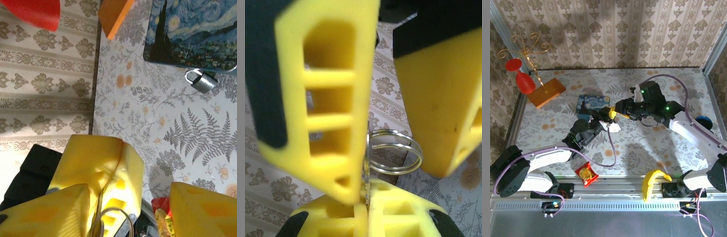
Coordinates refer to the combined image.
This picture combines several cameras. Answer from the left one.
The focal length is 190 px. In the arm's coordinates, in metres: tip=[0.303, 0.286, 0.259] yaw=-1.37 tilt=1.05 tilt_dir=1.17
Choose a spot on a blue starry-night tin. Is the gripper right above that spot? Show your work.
Blue starry-night tin: pixel (199, 29)
Going straight down, the gripper lands at: (129, 191)
Gap right in the picture ≈ -0.067 m (measured in the arm's xy plane; from this camera angle, the point appears right of the landing spot)
Gap up in the picture ≈ 0.164 m
Picture right, in the arm's axes = (cos(yaw), sin(yaw)) = (cos(-1.37), sin(-1.37)) = (0.199, -0.980)
Picture up, in the arm's axes = (-sin(yaw), cos(yaw)) = (0.980, 0.199)
Move = gap right × picture right + gap up × picture up = -0.067 × (0.199, -0.980) + 0.164 × (0.980, 0.199) = (0.147, 0.098) m
Target = tip + move = (0.303, 0.286) + (0.147, 0.098) = (0.450, 0.384) m
Distance to move = √(0.147² + 0.098²) = 0.177 m
Lined up (within 0.02 m)? 0.177 ≥ 0.02, so no
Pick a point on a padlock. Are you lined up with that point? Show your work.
Padlock: pixel (201, 81)
Going straight down, the gripper lands at: (129, 191)
Gap right in the picture ≈ -0.101 m (measured in the arm's xy plane; from this camera angle, the point appears right of the landing spot)
Gap up in the picture ≈ 0.109 m
Picture right, in the arm's axes = (cos(yaw), sin(yaw)) = (cos(-1.37), sin(-1.37)) = (0.199, -0.980)
Picture up, in the arm's axes = (-sin(yaw), cos(yaw)) = (0.980, 0.199)
Move = gap right × picture right + gap up × picture up = -0.101 × (0.199, -0.980) + 0.109 × (0.980, 0.199) = (0.087, 0.121) m
Target = tip + move = (0.303, 0.286) + (0.087, 0.121) = (0.390, 0.407) m
Distance to move = √(0.087² + 0.121²) = 0.149 m
Lined up (within 0.02 m)? 0.149 ≥ 0.02, so no
